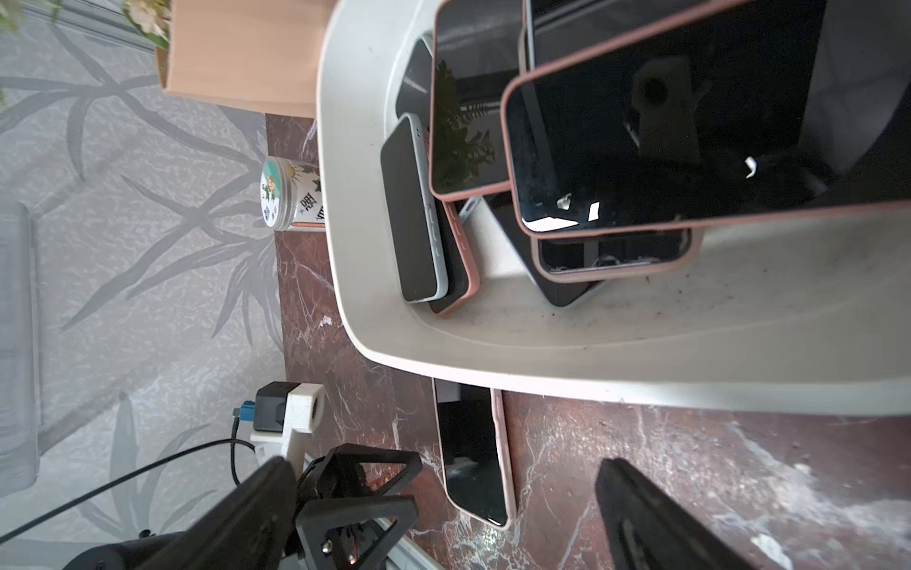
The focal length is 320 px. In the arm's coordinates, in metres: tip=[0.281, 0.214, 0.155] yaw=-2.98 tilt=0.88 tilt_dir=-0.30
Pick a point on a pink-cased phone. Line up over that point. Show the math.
Pink-cased phone: pixel (555, 68)
Where the gripper would land: (563, 396)
Gap right in the image: about -0.018 m
Gap up in the image: about 0.140 m
Image right, in the arm's axes = (cos(yaw), sin(yaw)) = (cos(-2.98), sin(-2.98)) = (-0.987, -0.161)
Image up, in the arm's axes = (-sin(yaw), cos(yaw)) = (0.161, -0.987)
Move = gap right * image right + gap up * image up = -0.018 * (-0.987, -0.161) + 0.140 * (0.161, -0.987) = (0.040, -0.135) m
New position = tip + move = (0.281, 0.214) + (0.040, -0.135) = (0.321, 0.079) m
Length of the move = sqrt(0.040^2 + (-0.135)^2) = 0.141 m
Lined up already (within 0.02 m)? 0.141 >= 0.02, so no
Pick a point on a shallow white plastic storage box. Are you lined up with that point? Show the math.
Shallow white plastic storage box: pixel (697, 317)
Where the gripper would land: (563, 396)
Gap right in the image: about 0.034 m
Gap up in the image: about 0.030 m
Image right, in the arm's axes = (cos(yaw), sin(yaw)) = (cos(-2.98), sin(-2.98)) = (-0.987, -0.161)
Image up, in the arm's axes = (-sin(yaw), cos(yaw)) = (0.161, -0.987)
Move = gap right * image right + gap up * image up = 0.034 * (-0.987, -0.161) + 0.030 * (0.161, -0.987) = (-0.029, -0.035) m
New position = tip + move = (0.281, 0.214) + (-0.029, -0.035) = (0.252, 0.179) m
Length of the move = sqrt((-0.029)^2 + (-0.035)^2) = 0.045 m
Lined up (within 0.02 m)? 0.045 >= 0.02, so no
